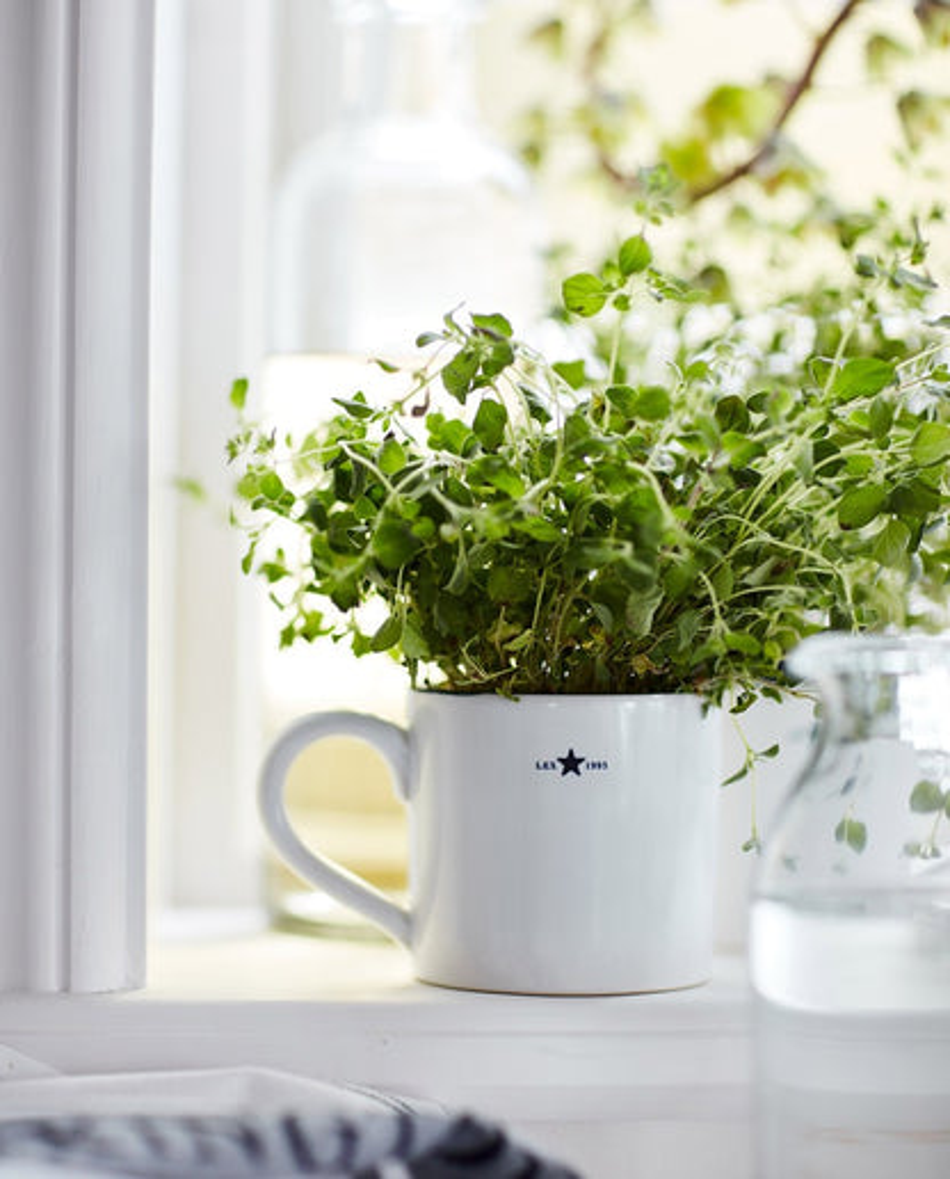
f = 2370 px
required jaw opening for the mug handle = 41 mm
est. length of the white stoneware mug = 121 mm
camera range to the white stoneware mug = 621 mm
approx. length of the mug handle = 67 mm
